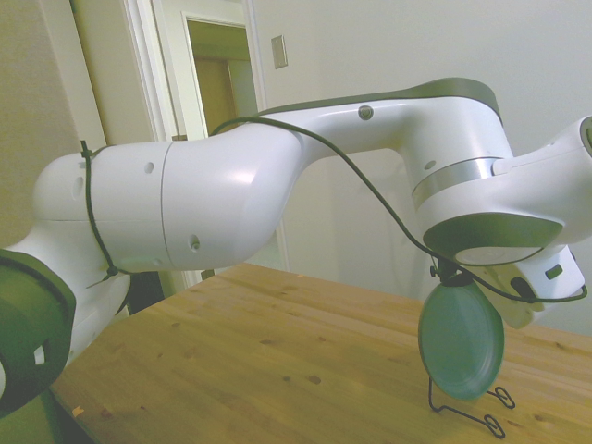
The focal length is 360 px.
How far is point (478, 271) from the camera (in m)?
0.47
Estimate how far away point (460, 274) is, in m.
0.53
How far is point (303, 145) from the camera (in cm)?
32.1
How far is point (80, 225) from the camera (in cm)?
26.1
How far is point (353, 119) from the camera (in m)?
0.34
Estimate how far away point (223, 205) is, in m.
0.27
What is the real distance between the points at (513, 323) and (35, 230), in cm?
51.1
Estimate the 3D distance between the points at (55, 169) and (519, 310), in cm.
49.5
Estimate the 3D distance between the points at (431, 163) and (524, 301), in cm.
21.0
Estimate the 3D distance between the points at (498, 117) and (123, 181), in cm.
32.5
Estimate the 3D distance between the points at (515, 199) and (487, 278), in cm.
21.2
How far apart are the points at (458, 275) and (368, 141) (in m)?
0.28
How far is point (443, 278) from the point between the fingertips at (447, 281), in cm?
1.9
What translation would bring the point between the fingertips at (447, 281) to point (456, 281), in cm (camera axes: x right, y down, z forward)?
-0.4, -0.7, -4.4
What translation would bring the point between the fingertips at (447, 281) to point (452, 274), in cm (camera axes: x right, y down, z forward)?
-1.0, -1.8, -4.3
